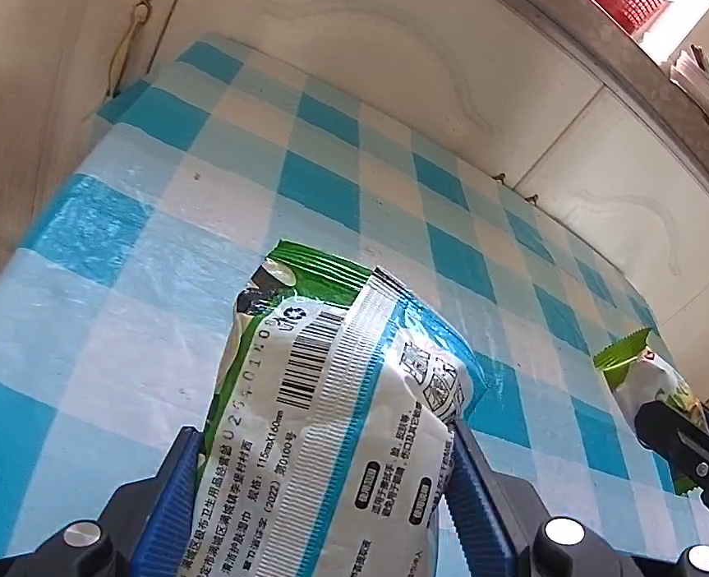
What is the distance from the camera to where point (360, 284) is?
0.134 m

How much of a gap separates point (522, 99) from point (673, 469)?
1.323ft

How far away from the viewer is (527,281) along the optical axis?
1.305 ft

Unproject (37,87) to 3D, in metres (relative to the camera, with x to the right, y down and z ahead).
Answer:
(-0.333, -0.219, 0.429)

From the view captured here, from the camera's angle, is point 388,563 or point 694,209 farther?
point 694,209

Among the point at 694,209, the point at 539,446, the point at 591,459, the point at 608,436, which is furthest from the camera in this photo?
the point at 694,209

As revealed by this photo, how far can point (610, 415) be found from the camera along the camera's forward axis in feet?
1.103

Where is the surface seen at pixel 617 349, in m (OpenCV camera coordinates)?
(0.114, 0.025, 0.197)

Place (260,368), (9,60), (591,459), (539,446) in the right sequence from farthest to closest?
(9,60) → (591,459) → (539,446) → (260,368)

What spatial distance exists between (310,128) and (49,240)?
0.767 feet

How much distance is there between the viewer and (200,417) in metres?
0.166

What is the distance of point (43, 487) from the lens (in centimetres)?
11.8

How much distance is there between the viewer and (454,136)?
1.644 ft

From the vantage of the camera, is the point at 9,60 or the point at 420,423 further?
the point at 9,60

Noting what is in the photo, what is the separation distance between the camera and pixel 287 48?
43.0cm

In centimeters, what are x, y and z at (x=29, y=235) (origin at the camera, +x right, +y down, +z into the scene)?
(-13.0, -2.3, 17.2)

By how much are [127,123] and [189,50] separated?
143 millimetres

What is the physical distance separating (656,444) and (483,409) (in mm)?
100

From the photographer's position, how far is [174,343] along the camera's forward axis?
0.591 feet

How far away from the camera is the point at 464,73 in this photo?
45.0 centimetres

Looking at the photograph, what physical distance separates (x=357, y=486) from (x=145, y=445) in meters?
0.085

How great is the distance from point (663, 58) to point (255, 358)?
1202 millimetres

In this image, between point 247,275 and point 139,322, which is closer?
point 139,322
